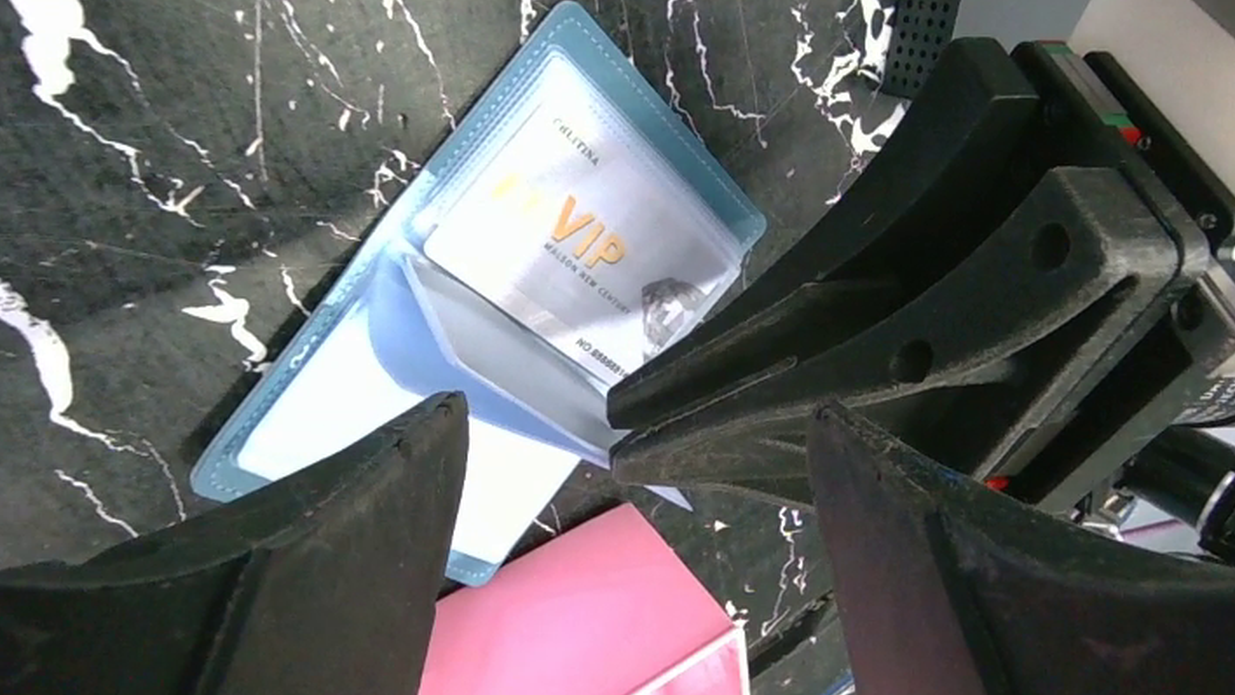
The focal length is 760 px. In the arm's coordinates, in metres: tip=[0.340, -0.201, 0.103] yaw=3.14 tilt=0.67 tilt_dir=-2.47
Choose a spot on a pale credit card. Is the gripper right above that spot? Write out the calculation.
Pale credit card: pixel (579, 238)
Going straight down, the gripper lands at: (494, 279)
Error right in the image: about 0.026 m
Error up in the image: about 0.007 m
Image right, in the arm's axes = (cos(yaw), sin(yaw)) = (cos(3.14), sin(3.14)) = (-1.000, 0.002)
Image up, in the arm's axes = (-sin(yaw), cos(yaw)) = (-0.002, -1.000)
Move = error right * image right + error up * image up = 0.026 * (-1.000, 0.002) + 0.007 * (-0.002, -1.000) = (-0.026, -0.007) m
Target = tip + move = (0.340, -0.201) + (-0.026, -0.007) = (0.314, -0.208) m
Distance to move = sqrt((-0.026)^2 + (-0.007)^2) = 0.027 m
Lined up (within 0.02 m)? 0.027 >= 0.02, so no
